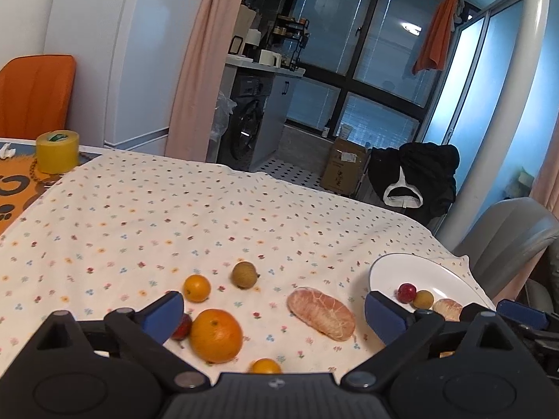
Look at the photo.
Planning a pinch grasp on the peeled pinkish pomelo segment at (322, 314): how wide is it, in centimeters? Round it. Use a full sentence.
For the peeled pinkish pomelo segment at (322, 314), the width is 4 centimeters.
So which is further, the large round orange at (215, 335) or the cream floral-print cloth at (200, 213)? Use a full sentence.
Looking at the large round orange at (215, 335) and the cream floral-print cloth at (200, 213), the one further back is the cream floral-print cloth.
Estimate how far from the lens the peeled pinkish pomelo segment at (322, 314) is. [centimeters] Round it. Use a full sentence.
In this image, the depth of the peeled pinkish pomelo segment at (322, 314) is roughly 28 centimeters.
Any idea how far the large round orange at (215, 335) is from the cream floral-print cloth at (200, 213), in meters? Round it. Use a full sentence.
The distance separating the large round orange at (215, 335) and the cream floral-print cloth at (200, 213) is roughly 0.21 meters.
